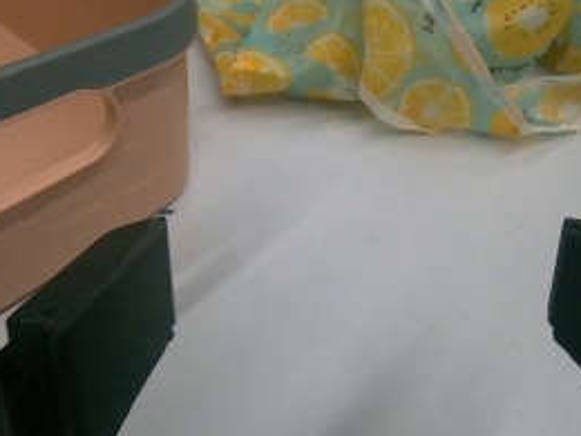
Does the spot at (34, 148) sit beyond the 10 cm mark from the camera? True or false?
true

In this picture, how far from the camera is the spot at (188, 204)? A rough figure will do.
22 cm

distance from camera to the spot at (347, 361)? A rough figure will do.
17 cm

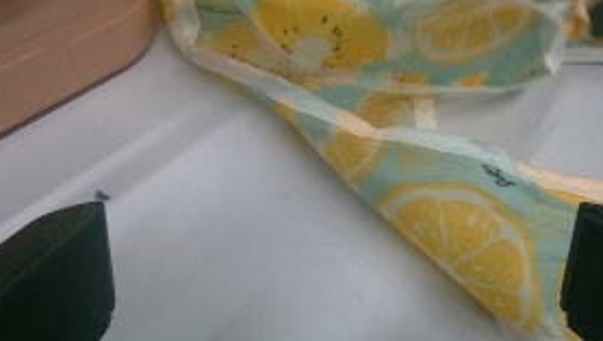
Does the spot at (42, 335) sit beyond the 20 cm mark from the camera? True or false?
false

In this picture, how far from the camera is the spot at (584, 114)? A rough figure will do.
19 cm

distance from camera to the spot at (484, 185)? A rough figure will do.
12 cm

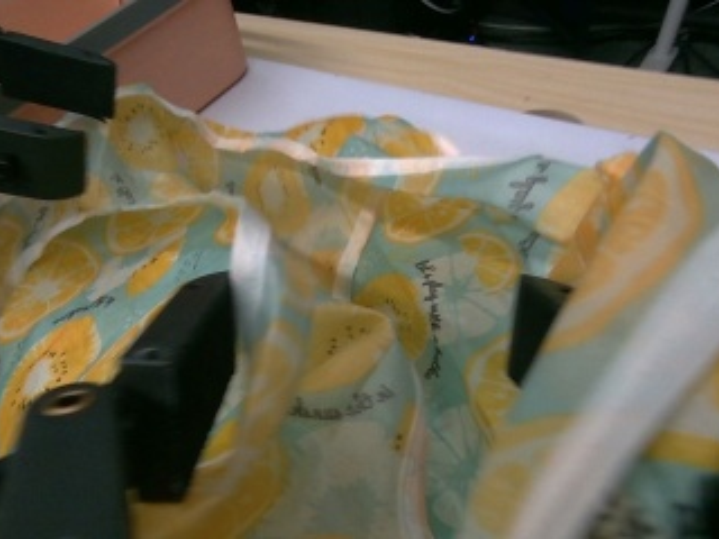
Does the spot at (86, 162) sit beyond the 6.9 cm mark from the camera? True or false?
true

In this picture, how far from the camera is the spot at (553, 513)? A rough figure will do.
6 cm

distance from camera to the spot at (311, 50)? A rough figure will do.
44 cm

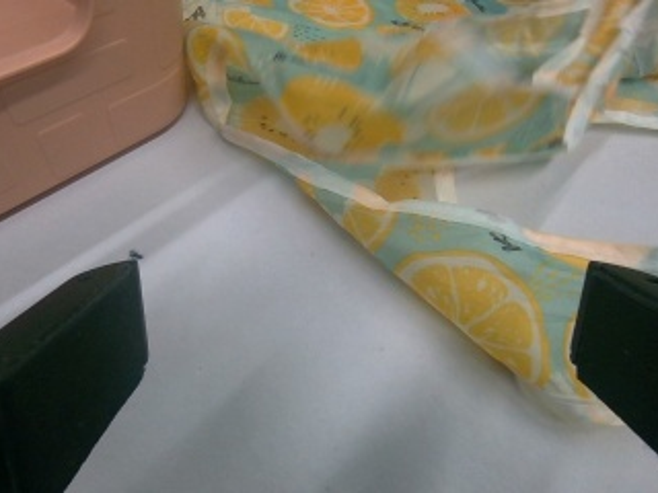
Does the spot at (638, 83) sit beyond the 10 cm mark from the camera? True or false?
true

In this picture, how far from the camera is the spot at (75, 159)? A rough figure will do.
15 cm

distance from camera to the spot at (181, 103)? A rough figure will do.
18 cm

